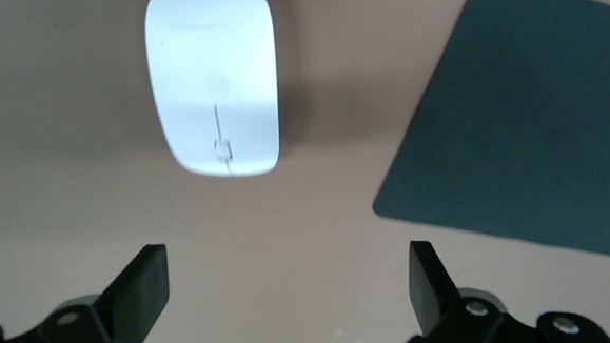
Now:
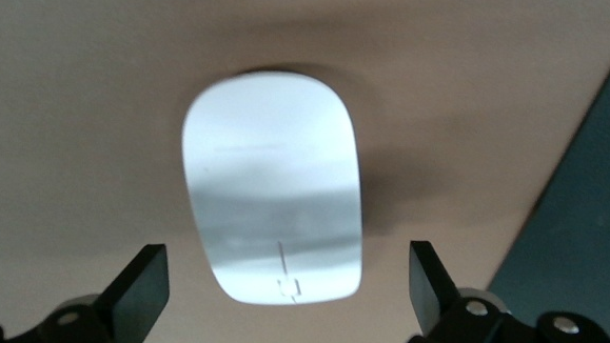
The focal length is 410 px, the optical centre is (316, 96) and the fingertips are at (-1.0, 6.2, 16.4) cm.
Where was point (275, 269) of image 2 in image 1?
[212, 133]
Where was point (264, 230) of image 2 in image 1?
[204, 95]
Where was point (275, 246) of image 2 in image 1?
[212, 111]
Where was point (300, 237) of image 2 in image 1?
[231, 105]
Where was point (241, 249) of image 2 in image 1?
[186, 112]
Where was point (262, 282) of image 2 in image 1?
[203, 146]
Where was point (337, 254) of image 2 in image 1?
[259, 124]
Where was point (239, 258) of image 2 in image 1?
[185, 120]
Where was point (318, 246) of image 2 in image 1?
[245, 116]
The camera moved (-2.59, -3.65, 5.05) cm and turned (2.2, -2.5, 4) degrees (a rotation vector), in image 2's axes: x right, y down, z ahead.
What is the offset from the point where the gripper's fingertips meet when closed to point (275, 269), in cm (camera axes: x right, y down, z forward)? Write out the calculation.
Match in image 1: (212, 133)
Lens distortion: small
Without the rotation = (212, 133) rotated by (-2.2, 2.5, -4) degrees = (234, 155)
Shift in y = 155 - 269 = -114 px
Pixels from centre = 155 - 96 = 59 px
Depth = (focal length * move down - pixels from centre * move ahead) / shift = (410 * (-3.65) - 59 * 5.05) / (-114) = (-1496.5 - 297.95) / (-114) = -1794.45 / (-114) = 15.7 cm
Right of the camera = (x - centre x) * depth / focal length = (275 - 316) * 15.7 / 410 = -1.6 cm
Down from the camera = (y - centre y) * depth / focal length = (269 - 96) * 15.7 / 410 = 6.6 cm
Offset = (right, down, depth) - fingertips = (-1.6, 6.6, 15.7) - (-1.0, 6.2, 16.4) = (-0.6, 0.4, -0.7) cm
Between the fingers? yes
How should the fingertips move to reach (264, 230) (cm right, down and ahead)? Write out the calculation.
Match in image 1: (204, 95)
Lens distortion: small
Without the rotation = (204, 95) rotated by (-2.2, 2.5, -4) degrees = (224, 118)
Shift in y = 118 - 230 = -112 px
Pixels from centre = 118 - 96 = 22 px
Depth = (focal length * move down - pixels from centre * move ahead) / shift = (410 * (-3.65) - 22 * 5.05) / (-112) = (-1496.5 - 111.1) / (-112) = -1607.6 / (-112) = 14.4 cm
Right of the camera = (x - centre x) * depth / focal length = (264 - 316) * 14.4 / 410 = -1.8 cm
Down from the camera = (y - centre y) * depth / focal length = (230 - 96) * 14.4 / 410 = 4.7 cm
Offset = (right, down, depth) - fingertips = (-1.8, 4.7, 14.4) - (-1.0, 6.2, 16.4) = (-0.8, -1.5, -2.0) cm
Between the fingers? maybe
